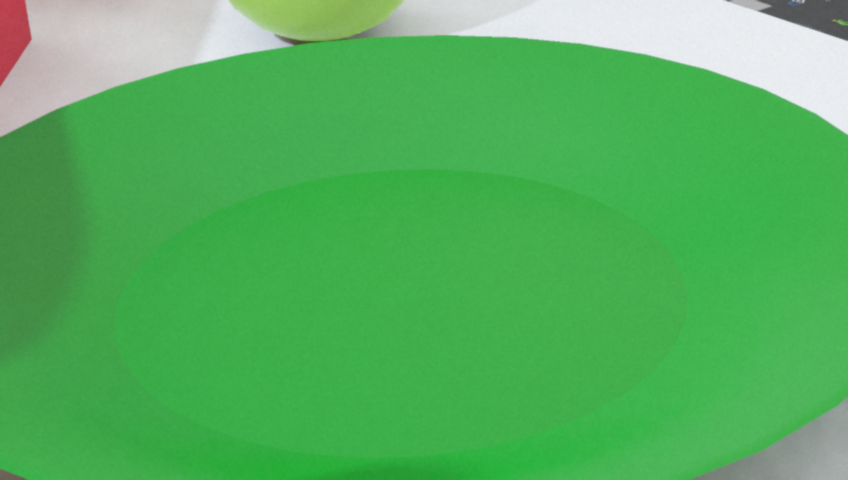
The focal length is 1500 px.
For the spot at pixel column 542, row 89 and the spot at pixel column 216, row 277, whose distance to the camera is larger?
(1) the spot at pixel column 216, row 277 (2) the spot at pixel column 542, row 89
2
Is the plate near column 419, row 268 more than 20 cm from where the picture was taken?
(1) Yes (2) No
1
What's the camera depth reading for the spot at pixel column 2, row 242?
(1) 35 cm (2) 67 cm
1
Estimate depth: the spot at pixel column 603, row 344.
(1) 32 cm (2) 50 cm
1
Could you estimate how far the spot at pixel column 384, row 134 is from the camera?
(1) 79 cm (2) 148 cm (3) 42 cm (4) 22 cm
3
Guess how far the spot at pixel column 407, row 467 is from the lens.
(1) 28 cm (2) 56 cm
1
Estimate the true distance between the spot at pixel column 603, row 344 and the plate near column 419, row 268.
(1) 3 cm (2) 5 cm (3) 1 cm
2
How far is the spot at pixel column 542, row 89 from the spot at pixel column 216, row 277?
(1) 12 cm (2) 23 cm
1
